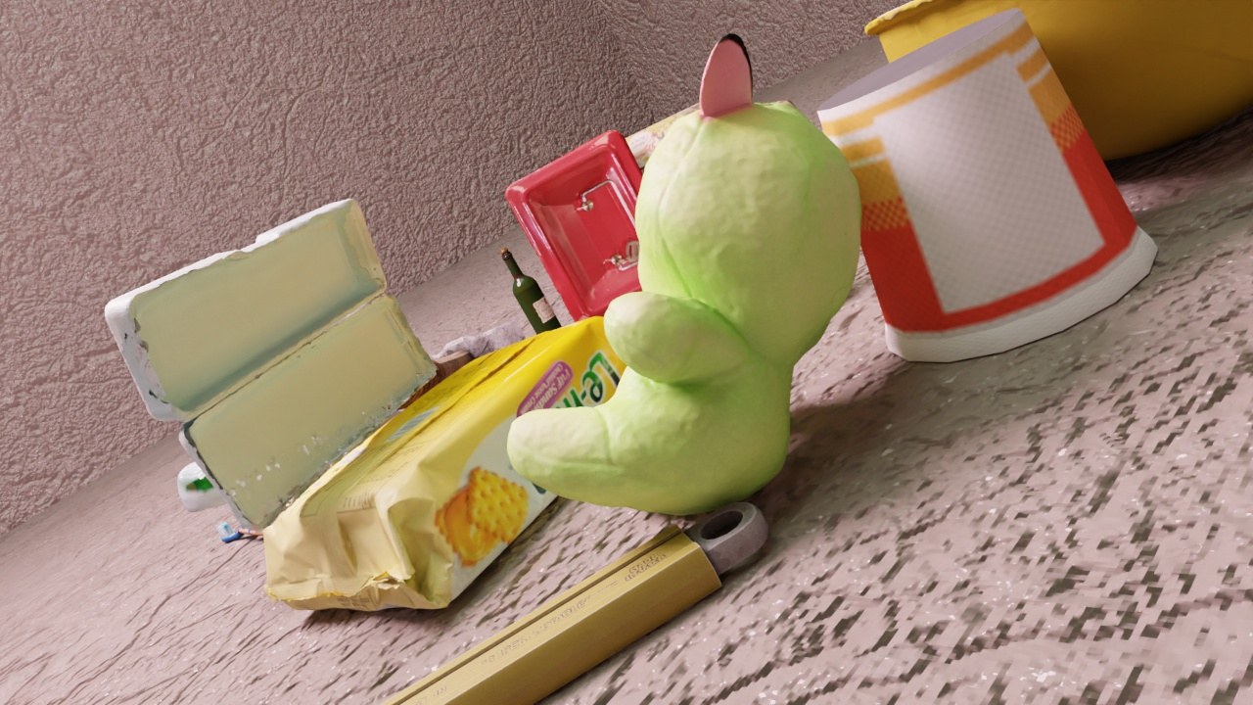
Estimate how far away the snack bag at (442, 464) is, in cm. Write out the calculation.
Edges: (269, 595), (603, 318)
Real size ≈ 25.9 cm
Size in pixels = √((603 − 269)² + (595 − 318)²) = 434 px
Focal length ≈ 900 px
Distance from the camera = focal length × real size ÷ size in pixels = 900 × 25.9 ÷ 434 = 53.7 cm
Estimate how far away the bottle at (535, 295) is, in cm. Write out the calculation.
Edges: (503, 248), (549, 330)
Real size ≈ 8.8 cm
Size in pixels = √((549 − 503)² + (330 − 248)²) = 94 px
Distance from the camera = focal length × real size ÷ size in pixels = 900 × 8.8 ÷ 94 = 84.3 cm
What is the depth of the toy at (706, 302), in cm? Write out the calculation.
Edges: (743, 42), (519, 475)
Real size ≈ 20.5 cm
Size in pixels = √((743 − 519)² + (475 − 42)²) = 488 px
Distance from the camera = focal length × real size ÷ size in pixels = 900 × 20.5 ÷ 488 = 37.8 cm
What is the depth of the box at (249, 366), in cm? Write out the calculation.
Edges: (152, 416), (398, 305)
Real size ≈ 15.5 cm
Size in pixels = √((398 − 152)² + (416 − 305)²) = 270 px
Distance from the camera = focal length × real size ÷ size in pixels = 900 × 15.5 ÷ 270 = 51.7 cm
